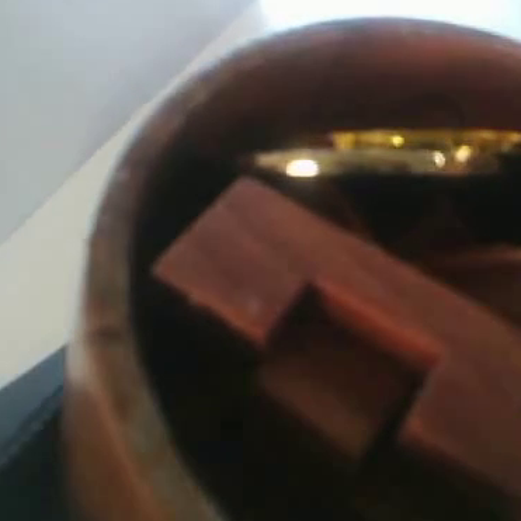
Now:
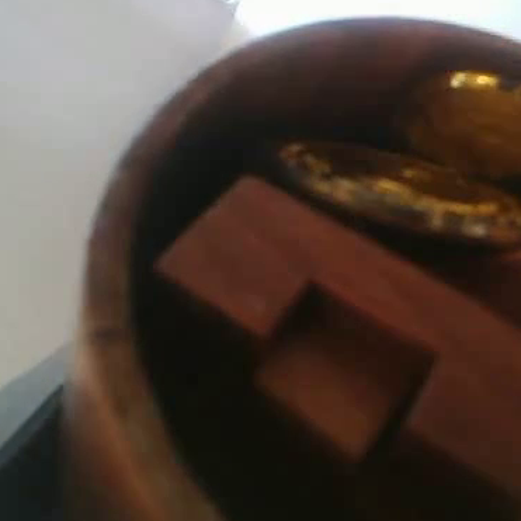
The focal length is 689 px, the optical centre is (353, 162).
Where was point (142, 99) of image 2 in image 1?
[139, 36]
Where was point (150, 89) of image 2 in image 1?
[150, 30]
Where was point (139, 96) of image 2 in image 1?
[137, 32]
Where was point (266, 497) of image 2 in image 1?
on the gripper
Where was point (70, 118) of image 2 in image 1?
[64, 25]
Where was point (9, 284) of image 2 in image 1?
out of view
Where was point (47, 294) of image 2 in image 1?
out of view
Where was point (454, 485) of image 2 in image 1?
on the gripper
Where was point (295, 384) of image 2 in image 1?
on the gripper
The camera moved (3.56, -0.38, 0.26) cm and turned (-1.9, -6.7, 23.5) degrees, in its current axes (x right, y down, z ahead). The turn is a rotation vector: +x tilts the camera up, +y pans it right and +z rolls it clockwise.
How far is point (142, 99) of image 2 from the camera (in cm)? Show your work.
In image 1: (139, 36)
Lens distortion: small
Corrected for the turn = (139, 36) rotated by (1.9, 6.7, -23.5) degrees = (186, 95)
Disparity in x = 186 − 142 = 44 px
Pixels from centre = 186 − 353 = -167 px
Depth = (focal length × move right − pixels from centre × move ahead) / disparity = (689 × 3.56 − (-167) × 0.26) / 44 = (2452.84 − (-43.42)) / 44 = 2496.26 / 44 = 56.7 cm
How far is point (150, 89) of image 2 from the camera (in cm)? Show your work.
In image 1: (150, 30)
Lens distortion: small
Corrected for the turn = (150, 30) rotated by (1.9, 6.7, -23.5) degrees = (193, 85)
Disparity in x = 193 − 150 = 43 px
Pixels from centre = 193 − 353 = -160 px
Depth = (focal length × move right − pixels from centre × move ahead) / disparity = (689 × 3.56 − (-160) × 0.26) / 43 = (2452.84 − (-41.6)) / 43 = 2494.44 / 43 = 58.0 cm
